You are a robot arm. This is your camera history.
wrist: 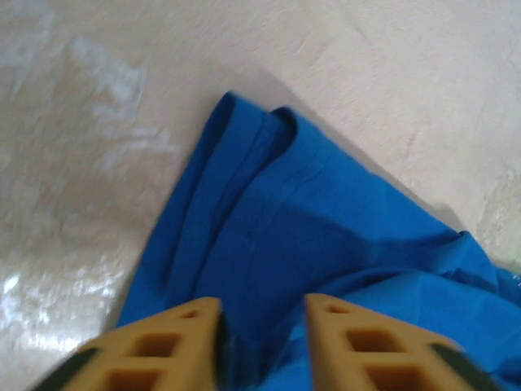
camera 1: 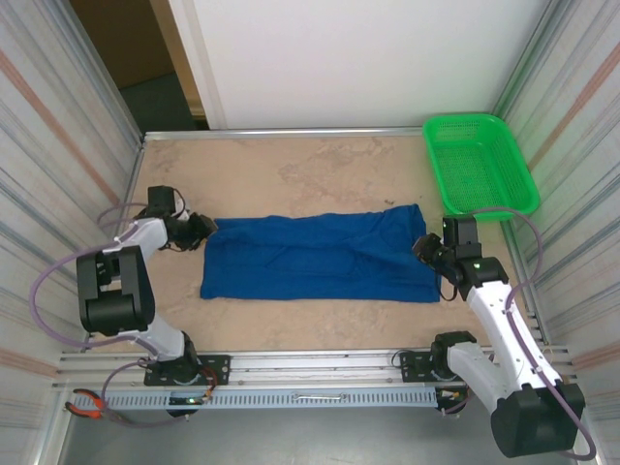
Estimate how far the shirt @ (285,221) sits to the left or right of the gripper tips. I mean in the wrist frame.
1.0 cm right
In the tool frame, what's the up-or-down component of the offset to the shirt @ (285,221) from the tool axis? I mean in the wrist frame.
0.5 cm up
